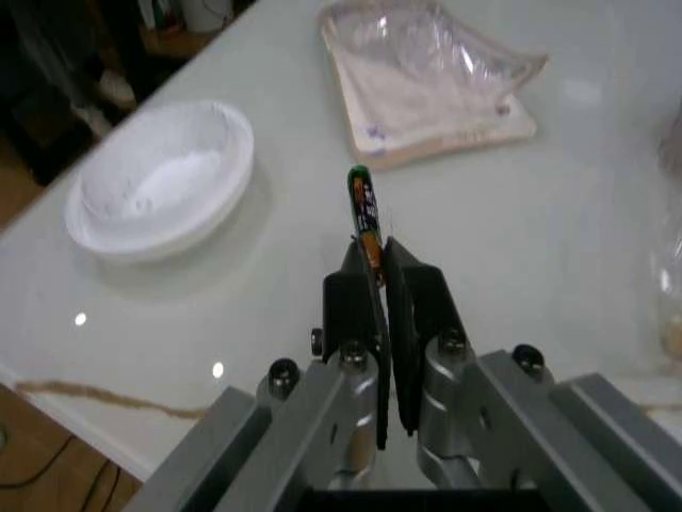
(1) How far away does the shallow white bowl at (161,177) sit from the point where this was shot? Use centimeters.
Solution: 19.8 centimeters
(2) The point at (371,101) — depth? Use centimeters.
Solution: 22.2 centimeters
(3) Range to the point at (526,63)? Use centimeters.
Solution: 23.1 centimeters
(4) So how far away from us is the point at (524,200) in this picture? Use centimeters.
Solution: 16.7 centimeters
